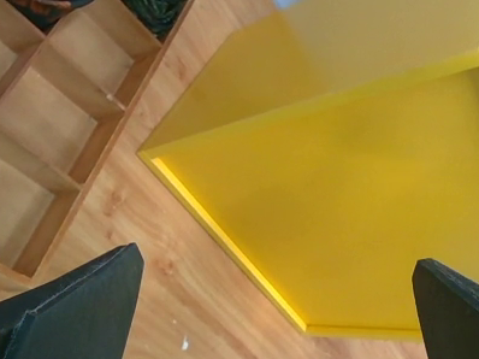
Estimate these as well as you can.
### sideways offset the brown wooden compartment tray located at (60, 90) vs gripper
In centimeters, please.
Left: 19.7 cm

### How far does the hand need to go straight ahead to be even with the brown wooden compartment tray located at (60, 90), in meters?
About 0.257 m

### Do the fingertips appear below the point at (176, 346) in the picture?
No

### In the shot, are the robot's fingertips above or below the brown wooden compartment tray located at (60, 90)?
Below

